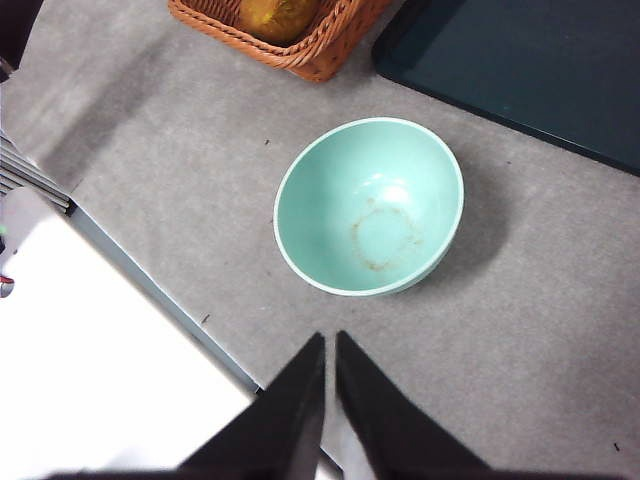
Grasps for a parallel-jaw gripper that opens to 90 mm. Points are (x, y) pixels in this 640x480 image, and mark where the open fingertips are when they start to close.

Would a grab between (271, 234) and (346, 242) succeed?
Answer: Yes

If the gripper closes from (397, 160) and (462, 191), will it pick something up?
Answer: No

